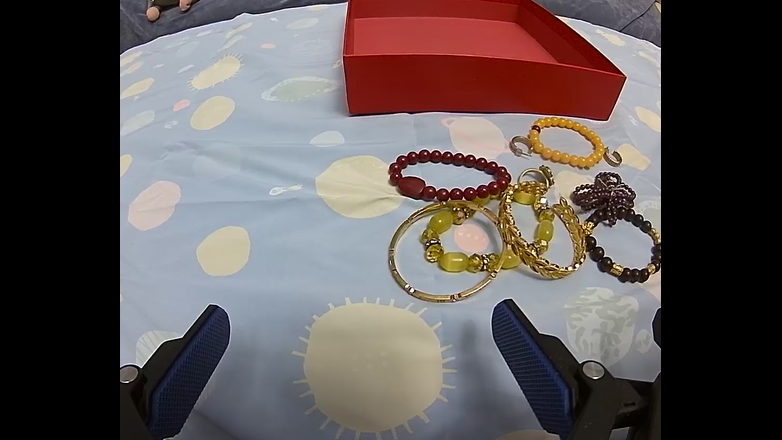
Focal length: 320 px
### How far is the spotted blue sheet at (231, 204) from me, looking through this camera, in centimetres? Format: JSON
{"estimate_cm": 18.3}

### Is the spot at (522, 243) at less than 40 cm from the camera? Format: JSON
{"estimate": true}

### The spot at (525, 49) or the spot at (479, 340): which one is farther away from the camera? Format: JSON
{"estimate": "spot at (525, 49)"}

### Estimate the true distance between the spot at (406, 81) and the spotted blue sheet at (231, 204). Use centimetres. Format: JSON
{"estimate_cm": 14.4}

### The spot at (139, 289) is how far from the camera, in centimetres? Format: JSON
{"estimate_cm": 14.3}

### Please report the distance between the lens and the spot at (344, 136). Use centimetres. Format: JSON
{"estimate_cm": 21.9}

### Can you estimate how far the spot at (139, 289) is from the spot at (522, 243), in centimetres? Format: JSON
{"estimate_cm": 21.3}

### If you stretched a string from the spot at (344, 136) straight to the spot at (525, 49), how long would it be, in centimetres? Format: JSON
{"estimate_cm": 26.3}

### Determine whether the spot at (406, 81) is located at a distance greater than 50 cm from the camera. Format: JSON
{"estimate": false}

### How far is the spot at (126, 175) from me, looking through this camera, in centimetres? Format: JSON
{"estimate_cm": 20.1}

